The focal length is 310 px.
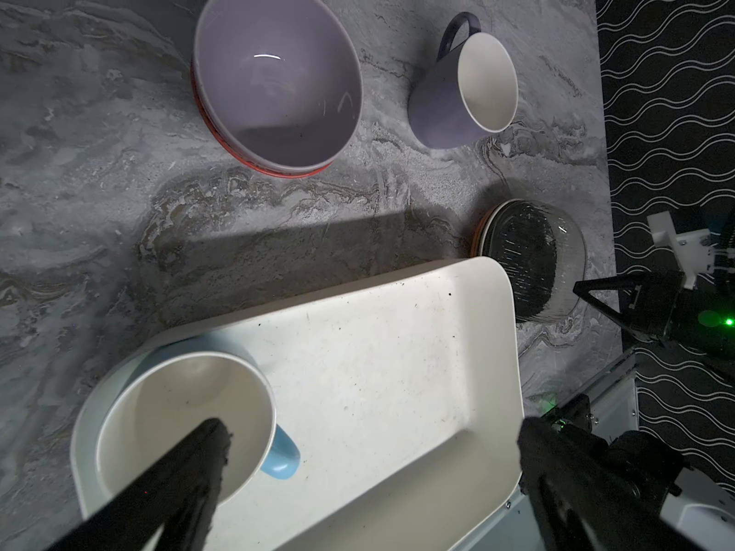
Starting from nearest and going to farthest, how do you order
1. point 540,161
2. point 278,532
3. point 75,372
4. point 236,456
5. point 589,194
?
1. point 236,456
2. point 75,372
3. point 278,532
4. point 540,161
5. point 589,194

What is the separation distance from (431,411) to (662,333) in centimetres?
25.2

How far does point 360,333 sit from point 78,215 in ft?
0.807

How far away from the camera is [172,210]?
0.815 feet

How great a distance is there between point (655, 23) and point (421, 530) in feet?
2.669

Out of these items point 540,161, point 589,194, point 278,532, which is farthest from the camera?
point 589,194

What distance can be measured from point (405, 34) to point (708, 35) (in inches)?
20.47

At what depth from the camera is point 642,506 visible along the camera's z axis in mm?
58

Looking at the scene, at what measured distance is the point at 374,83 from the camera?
325 mm

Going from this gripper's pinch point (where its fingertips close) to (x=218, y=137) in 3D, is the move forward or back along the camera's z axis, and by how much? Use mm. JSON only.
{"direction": "forward", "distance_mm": 112}

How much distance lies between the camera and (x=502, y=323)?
349mm

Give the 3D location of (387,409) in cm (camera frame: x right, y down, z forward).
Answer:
(2.2, 13.9, 35.5)

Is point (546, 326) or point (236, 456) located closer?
point (236, 456)

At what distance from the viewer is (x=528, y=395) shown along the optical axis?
485 mm

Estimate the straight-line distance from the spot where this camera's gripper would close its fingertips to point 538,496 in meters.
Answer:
0.047

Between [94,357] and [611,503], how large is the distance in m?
0.300

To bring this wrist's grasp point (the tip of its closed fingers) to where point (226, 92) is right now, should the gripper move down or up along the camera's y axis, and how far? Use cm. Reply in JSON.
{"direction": "up", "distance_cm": 17.5}

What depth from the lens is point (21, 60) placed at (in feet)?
0.662

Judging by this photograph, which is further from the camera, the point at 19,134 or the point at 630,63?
the point at 630,63

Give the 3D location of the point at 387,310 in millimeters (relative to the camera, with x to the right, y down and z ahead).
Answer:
(22, 35, 346)

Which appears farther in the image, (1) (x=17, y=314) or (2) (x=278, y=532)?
(2) (x=278, y=532)

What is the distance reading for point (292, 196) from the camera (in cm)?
29.2

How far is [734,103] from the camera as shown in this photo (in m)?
0.450

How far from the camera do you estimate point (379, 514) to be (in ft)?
1.120

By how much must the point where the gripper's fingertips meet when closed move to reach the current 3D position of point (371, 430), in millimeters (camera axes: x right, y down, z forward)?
(3, 111, 250)

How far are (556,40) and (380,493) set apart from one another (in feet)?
2.176

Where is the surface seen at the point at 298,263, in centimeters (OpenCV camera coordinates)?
(-6.6, -1.2, 30.0)
